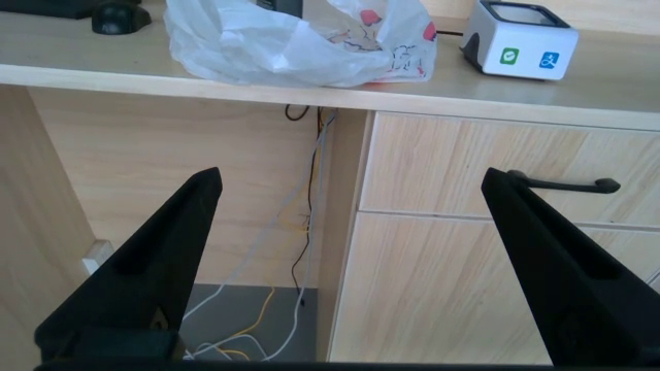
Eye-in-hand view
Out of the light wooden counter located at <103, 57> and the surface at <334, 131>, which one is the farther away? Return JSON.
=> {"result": "surface at <334, 131>"}
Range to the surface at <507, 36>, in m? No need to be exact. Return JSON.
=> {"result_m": 0.36}
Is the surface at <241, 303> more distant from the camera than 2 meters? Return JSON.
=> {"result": false}
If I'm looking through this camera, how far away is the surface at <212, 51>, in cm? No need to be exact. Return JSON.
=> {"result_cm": 30}
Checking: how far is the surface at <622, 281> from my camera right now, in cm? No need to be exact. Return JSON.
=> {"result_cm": 8}
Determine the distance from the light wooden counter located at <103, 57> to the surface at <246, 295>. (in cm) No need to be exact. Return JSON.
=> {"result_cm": 98}
